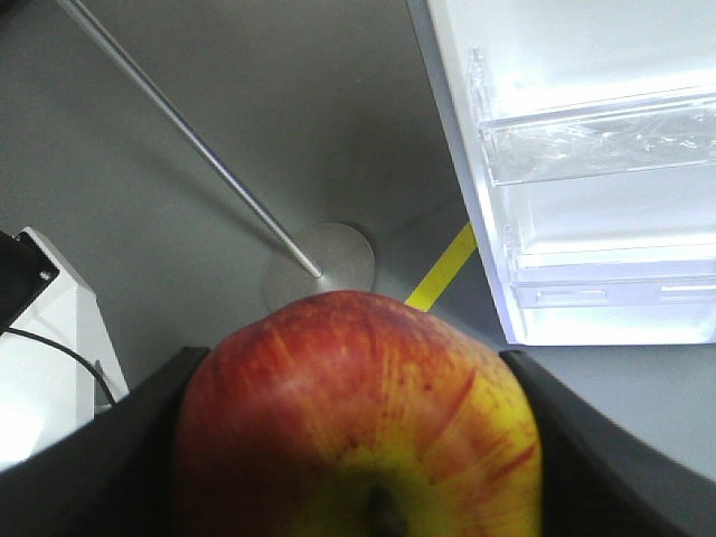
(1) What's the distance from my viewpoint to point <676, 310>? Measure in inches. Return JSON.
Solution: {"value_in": 30.3}
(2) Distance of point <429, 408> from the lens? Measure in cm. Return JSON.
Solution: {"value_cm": 8.4}
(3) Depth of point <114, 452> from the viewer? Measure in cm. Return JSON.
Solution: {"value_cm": 7.8}
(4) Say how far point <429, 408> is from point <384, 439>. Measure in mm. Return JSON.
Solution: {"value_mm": 9}
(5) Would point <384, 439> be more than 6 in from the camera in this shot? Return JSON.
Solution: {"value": false}
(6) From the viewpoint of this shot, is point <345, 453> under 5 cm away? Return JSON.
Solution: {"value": false}
